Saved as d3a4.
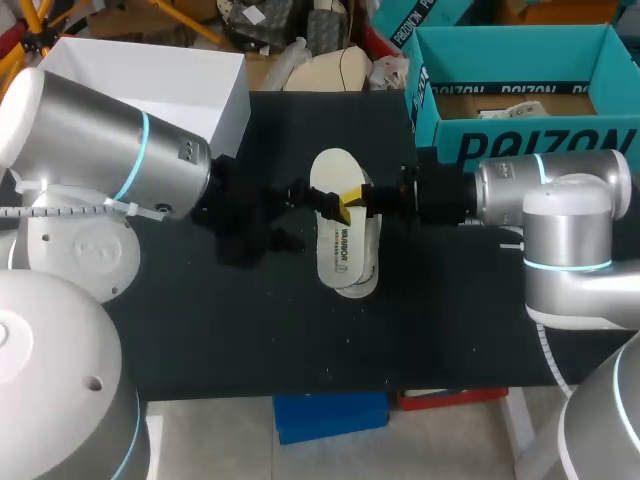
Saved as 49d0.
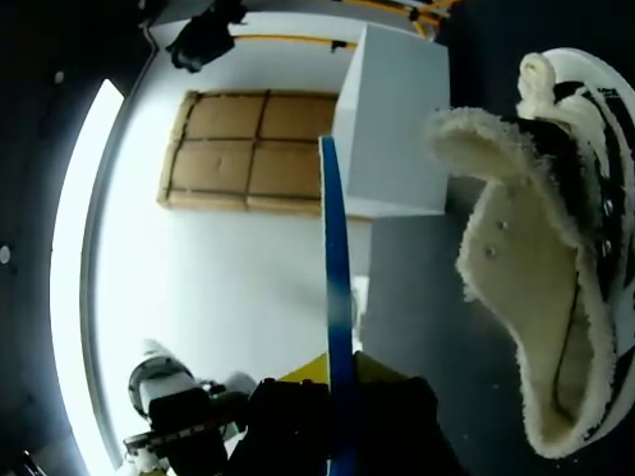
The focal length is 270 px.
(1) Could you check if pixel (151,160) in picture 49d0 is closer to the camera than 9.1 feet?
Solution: yes
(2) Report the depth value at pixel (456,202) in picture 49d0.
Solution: It's roughly 1.0 feet from the lens.
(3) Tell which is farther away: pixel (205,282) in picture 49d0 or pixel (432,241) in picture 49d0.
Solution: That would be pixel (205,282) in picture 49d0.
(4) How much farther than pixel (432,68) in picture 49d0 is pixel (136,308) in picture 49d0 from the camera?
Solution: Close to 3.7 feet.
